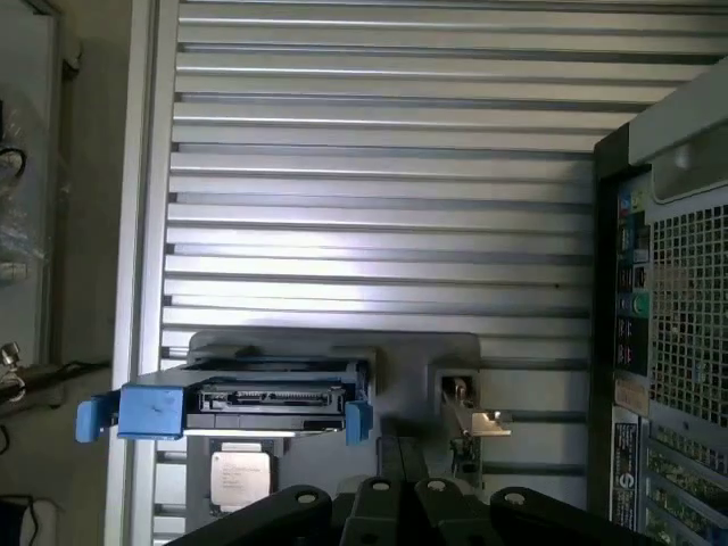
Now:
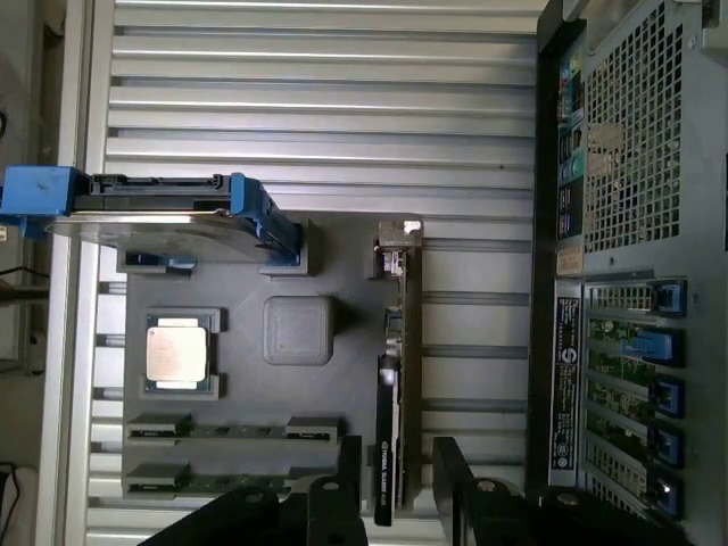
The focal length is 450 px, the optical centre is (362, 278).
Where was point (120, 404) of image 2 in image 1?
[181, 520]
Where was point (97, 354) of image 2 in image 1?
[157, 470]
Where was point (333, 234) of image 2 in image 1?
[394, 355]
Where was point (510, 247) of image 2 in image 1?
[564, 365]
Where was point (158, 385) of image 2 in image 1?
[222, 508]
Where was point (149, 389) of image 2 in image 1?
[213, 513]
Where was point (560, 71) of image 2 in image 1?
[618, 197]
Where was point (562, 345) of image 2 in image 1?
[620, 470]
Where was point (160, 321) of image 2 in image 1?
[224, 445]
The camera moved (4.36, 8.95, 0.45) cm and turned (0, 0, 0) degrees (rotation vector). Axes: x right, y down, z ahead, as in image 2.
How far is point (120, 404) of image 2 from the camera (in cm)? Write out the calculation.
In image 1: (181, 520)
Lens distortion: small
With the camera's turn undone = (181, 520) rotated by (0, 0, 0) degrees = (181, 520)
Shift in y = 520 − 404 = 116 px
Pixels from centre = 520 − 278 = 242 px
Depth = (focal length × move down − pixels from centre × move ahead) ÷ shift = (450 × 8.95 − 242 × 0.45) ÷ 116 = (4027.5 − 108.9) ÷ 116 = 3918.6 ÷ 116 = 33.8 cm
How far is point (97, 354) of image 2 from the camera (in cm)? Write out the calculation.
In image 1: (157, 470)
Lens distortion: small
With the camera's turn undone = (157, 470) rotated by (0, 0, 0) degrees = (157, 470)
Shift in y = 470 − 354 = 116 px
Pixels from centre = 470 − 278 = 192 px
Depth = (focal length × move down − pixels from centre × move ahead) ÷ shift = (450 × 8.95 − 192 × 0.45) ÷ 116 = (4027.5 − 86.4) ÷ 116 = 3941.1 ÷ 116 = 34.0 cm
